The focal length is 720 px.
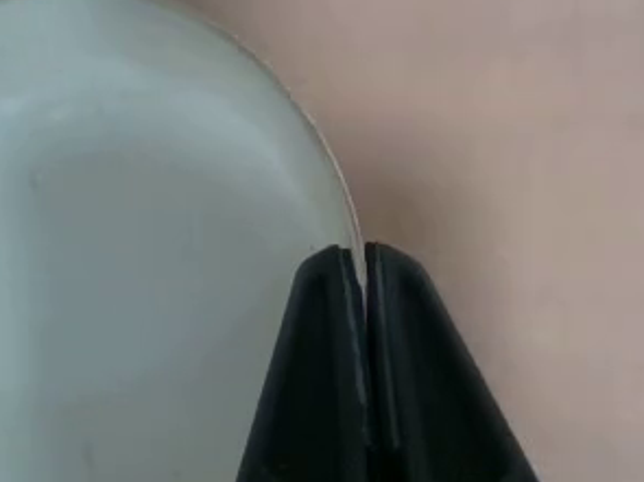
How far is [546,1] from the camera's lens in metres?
0.197

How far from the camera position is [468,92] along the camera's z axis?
0.630 feet

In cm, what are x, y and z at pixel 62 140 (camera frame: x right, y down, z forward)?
(-6.2, -2.4, 17.2)

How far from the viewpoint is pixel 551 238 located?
17.8 centimetres

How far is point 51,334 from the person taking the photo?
0.174m

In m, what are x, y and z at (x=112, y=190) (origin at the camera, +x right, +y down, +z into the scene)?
(-0.050, -0.012, 0.171)

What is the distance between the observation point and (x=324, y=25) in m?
0.202

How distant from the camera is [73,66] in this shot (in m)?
0.166

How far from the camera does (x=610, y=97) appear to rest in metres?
0.187

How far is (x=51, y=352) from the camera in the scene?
174 millimetres

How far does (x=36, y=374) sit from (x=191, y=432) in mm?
43

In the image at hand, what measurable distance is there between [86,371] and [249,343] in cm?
4.4

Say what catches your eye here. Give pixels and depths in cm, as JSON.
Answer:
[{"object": "small bowl", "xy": [25, 286], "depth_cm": 17.6}]

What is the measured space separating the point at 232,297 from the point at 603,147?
10.0 cm

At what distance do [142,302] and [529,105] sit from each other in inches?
4.33
